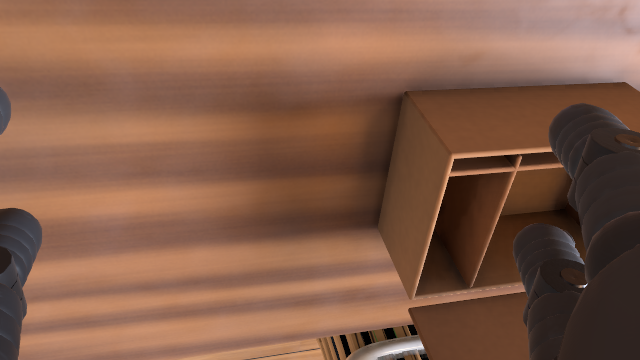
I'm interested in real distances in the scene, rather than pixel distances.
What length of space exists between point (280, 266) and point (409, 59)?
6.15 inches

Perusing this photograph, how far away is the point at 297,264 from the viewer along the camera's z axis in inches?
13.22

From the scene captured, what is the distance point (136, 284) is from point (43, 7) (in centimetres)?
17.2

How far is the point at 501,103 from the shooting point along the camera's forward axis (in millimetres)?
267

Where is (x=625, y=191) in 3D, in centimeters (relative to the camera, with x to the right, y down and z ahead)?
(5.3, 0.2, 8.9)

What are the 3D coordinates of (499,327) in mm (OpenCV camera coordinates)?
(99, 82, 282)

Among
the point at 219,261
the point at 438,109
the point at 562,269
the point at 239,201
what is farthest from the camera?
the point at 219,261

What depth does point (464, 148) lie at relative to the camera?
0.23m

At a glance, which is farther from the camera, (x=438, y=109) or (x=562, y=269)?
(x=438, y=109)

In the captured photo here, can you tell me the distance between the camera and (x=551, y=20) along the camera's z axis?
0.26 m

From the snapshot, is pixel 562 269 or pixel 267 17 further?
pixel 267 17

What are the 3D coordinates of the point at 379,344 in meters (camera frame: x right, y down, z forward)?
(0.086, 0.239, 0.740)

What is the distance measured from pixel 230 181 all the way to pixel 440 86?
0.411ft

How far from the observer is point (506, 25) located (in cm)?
26.0

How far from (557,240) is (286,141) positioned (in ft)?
0.53

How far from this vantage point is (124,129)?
0.816 ft

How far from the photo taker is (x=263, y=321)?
0.36m

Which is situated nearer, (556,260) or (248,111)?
(556,260)

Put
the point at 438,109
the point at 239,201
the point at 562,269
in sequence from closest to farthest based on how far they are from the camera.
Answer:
the point at 562,269
the point at 438,109
the point at 239,201

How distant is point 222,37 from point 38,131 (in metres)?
0.10

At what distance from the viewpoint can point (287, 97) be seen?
10.14 inches

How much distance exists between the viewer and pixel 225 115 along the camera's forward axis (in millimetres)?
256

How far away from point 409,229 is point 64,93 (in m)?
0.18
